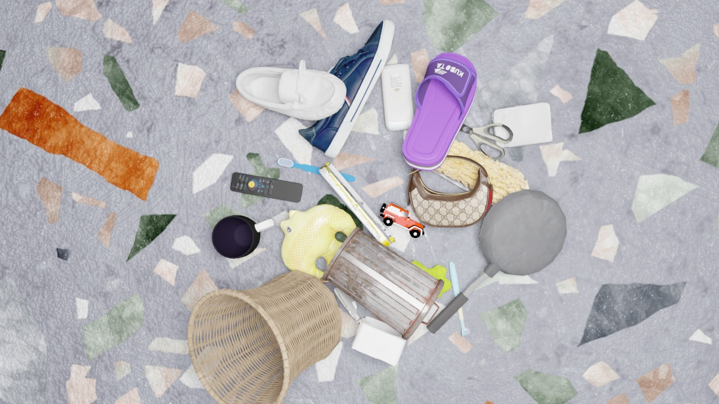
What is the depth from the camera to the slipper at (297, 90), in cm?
100.1
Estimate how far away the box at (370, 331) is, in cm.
101.8
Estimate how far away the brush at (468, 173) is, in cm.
103.6
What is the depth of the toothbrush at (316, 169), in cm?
107.1
